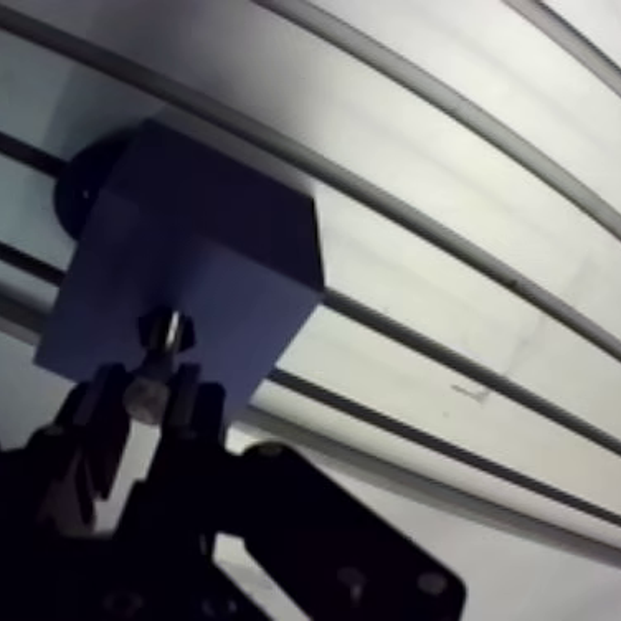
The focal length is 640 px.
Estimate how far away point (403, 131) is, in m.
0.231
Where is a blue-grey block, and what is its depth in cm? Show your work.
Pixel: (199, 245)
Opposite edges: (81, 235), (291, 338)
Size in the image = sqrt((291 - 81)^2 + (338 - 235)^2) = 234 px
Physical size: about 7.3 cm
Distance from the camera = focal length * physical size / size in the image = 640 * 7.3 / 234 = 20.0 cm
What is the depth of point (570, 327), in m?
0.284
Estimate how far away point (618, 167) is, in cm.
23.3
